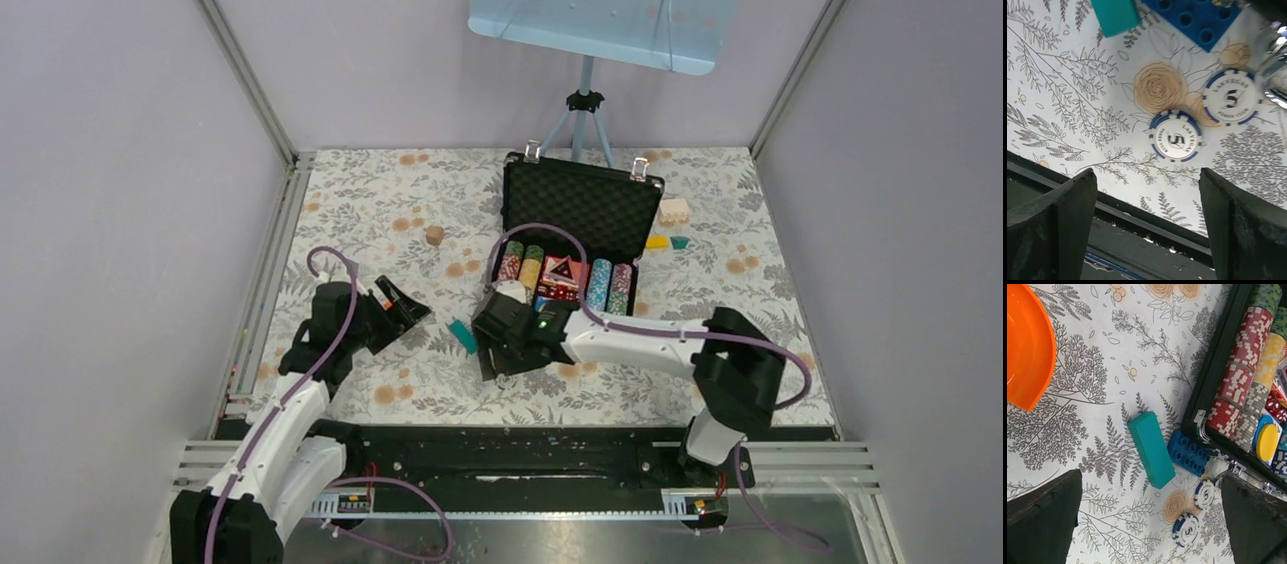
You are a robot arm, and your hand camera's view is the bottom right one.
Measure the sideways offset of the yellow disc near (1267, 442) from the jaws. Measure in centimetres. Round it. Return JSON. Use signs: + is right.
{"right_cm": 15}

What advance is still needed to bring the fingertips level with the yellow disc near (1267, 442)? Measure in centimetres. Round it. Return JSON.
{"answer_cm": 15}

